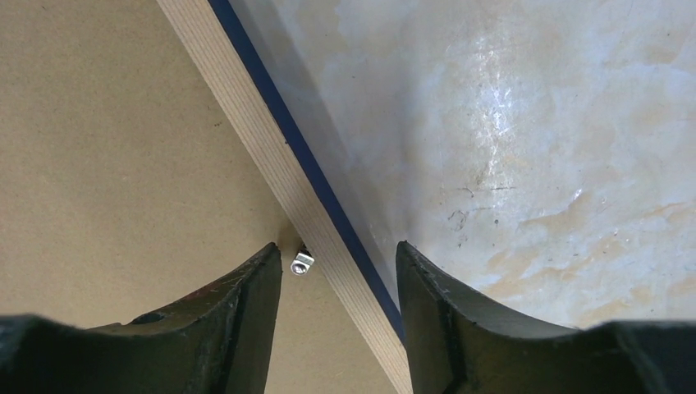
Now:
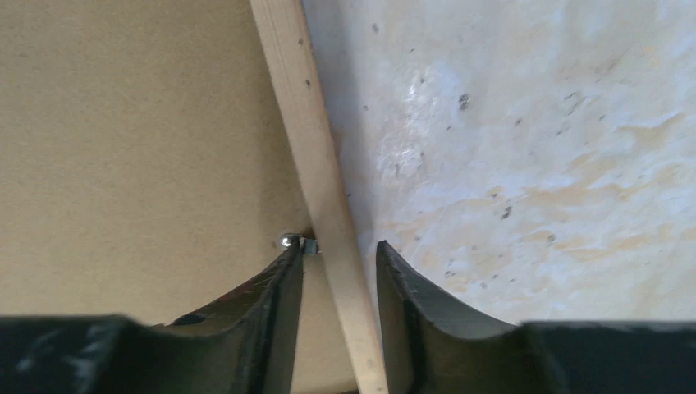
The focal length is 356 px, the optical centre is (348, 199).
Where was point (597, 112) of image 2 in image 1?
[488, 219]
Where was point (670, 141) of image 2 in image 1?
[589, 218]
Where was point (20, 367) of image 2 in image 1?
on the gripper
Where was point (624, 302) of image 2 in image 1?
hidden
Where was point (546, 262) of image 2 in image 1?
hidden
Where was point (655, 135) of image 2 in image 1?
[567, 218]
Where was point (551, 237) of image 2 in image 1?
hidden
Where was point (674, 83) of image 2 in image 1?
[558, 172]
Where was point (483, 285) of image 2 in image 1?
hidden
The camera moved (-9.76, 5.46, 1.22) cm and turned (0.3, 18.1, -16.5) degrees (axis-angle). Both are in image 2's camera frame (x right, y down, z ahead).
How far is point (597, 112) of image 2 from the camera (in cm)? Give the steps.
Same point in image 1: (488, 219)
Lens distortion: small
With the camera's turn undone = (488, 219) rotated by (-0.3, -18.1, 16.5) degrees = (360, 240)
Parallax in x = 360 − 597 = -237 px
Pixels from centre = 360 − 348 = 12 px
Depth = (focal length × move right − pixels from centre × move ahead) / parallax = (356 × (-9.76) − 12 × 1.22) / (-237) = (-3474.56 − 14.64) / (-237) = -3489.2 / (-237) = 14.7 cm
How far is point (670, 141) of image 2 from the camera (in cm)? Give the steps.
Same point in image 1: (589, 218)
Lens distortion: small
With the camera's turn undone = (589, 218) rotated by (-0.3, -18.1, 16.5) degrees = (439, 261)
Parallax in x = 439 − 670 = -231 px
Pixels from centre = 439 − 348 = 91 px
Depth = (focal length × move right − pixels from centre × move ahead) / parallax = (356 × (-9.76) − 91 × 1.22) / (-231) = (-3474.56 − 111.02) / (-231) = -3585.58 / (-231) = 15.5 cm
